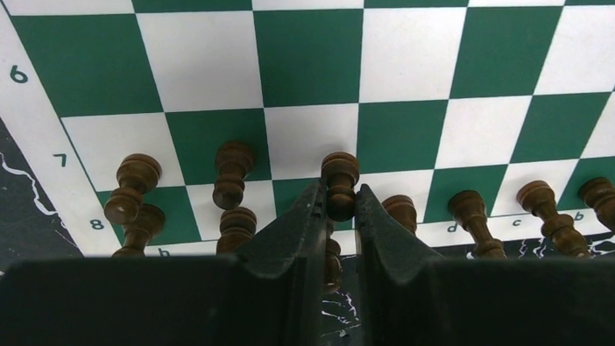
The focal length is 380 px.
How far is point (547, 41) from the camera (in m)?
0.14
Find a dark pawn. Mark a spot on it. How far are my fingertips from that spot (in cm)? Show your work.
Where the fingertips would meet: at (340, 189), depth ≈ 14.9 cm
Dark pawn: at (140, 170), depth ≈ 14.7 cm
Ahead = object depth - fingertip depth = 14.7 - 14.9 = -0.2 cm
Right of the fingertips ≈ -7.8 cm
Down from the fingertips ≈ -0.7 cm
Distance = √(ahead² + right² + down²) = √((-0.2)² + (-7.8)² + (-0.7)²) = 7.8 cm
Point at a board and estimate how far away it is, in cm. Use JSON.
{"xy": [493, 59], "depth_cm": 14.5}
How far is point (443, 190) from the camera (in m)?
0.18
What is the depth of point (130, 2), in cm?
11.7
